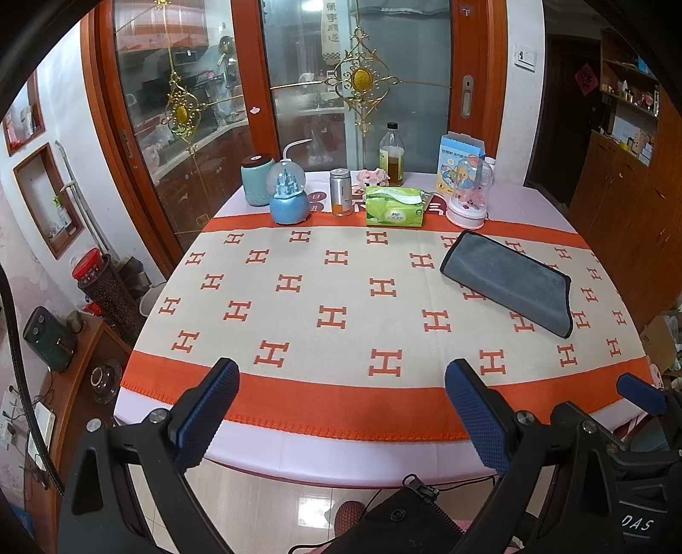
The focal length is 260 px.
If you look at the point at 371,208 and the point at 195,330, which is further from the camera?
the point at 371,208

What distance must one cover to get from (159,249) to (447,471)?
61.48 inches

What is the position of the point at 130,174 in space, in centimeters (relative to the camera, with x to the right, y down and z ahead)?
(-101.5, -55.7, 88.5)

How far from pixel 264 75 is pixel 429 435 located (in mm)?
1021

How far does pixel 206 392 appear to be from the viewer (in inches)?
3.37

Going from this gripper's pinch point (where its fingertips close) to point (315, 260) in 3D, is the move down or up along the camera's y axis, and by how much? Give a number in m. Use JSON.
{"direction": "up", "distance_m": 0.093}

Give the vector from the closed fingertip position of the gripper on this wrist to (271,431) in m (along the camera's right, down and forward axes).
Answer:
(-0.091, 0.159, 0.181)

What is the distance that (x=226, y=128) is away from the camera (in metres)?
0.818

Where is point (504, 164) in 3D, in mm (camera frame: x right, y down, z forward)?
(626, -469, 765)

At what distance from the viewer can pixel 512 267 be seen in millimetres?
479

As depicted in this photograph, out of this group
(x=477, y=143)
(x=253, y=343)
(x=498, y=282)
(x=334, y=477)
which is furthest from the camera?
(x=477, y=143)

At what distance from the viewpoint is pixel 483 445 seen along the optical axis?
0.073 meters

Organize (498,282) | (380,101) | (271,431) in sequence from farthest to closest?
(380,101) → (498,282) → (271,431)

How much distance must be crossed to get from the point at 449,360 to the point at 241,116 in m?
1.020

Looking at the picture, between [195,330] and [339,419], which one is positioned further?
[195,330]

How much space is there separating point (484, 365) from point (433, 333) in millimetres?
100

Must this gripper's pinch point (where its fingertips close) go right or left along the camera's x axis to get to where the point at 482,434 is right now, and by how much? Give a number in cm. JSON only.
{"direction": "right", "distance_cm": 5.3}

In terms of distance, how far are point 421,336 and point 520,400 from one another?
19.7cm

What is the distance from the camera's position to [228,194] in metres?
1.060

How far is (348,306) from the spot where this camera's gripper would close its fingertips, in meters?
0.322

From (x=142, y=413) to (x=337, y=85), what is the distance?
996 mm

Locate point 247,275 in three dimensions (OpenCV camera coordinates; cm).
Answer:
(-19.0, -2.7, 52.1)

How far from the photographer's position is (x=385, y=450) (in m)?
0.288

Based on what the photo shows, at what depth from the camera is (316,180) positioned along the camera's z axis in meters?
0.818

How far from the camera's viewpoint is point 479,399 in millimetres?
82

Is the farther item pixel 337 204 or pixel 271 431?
pixel 337 204

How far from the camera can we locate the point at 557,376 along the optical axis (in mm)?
313
